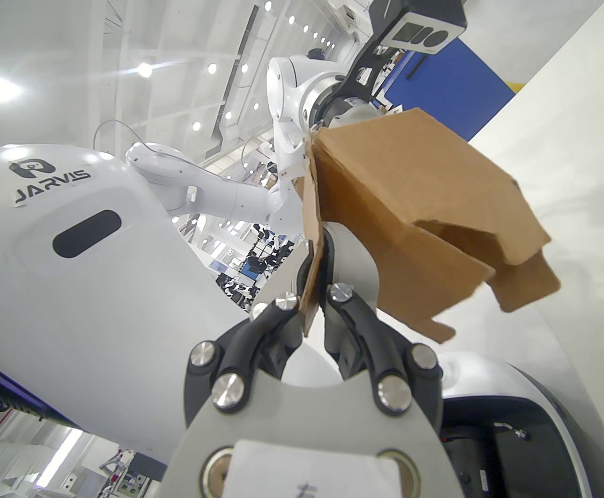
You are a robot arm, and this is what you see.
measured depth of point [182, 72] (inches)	159.8
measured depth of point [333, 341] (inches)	3.4
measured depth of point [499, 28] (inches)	92.4
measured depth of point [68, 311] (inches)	7.1
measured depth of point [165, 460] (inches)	9.5
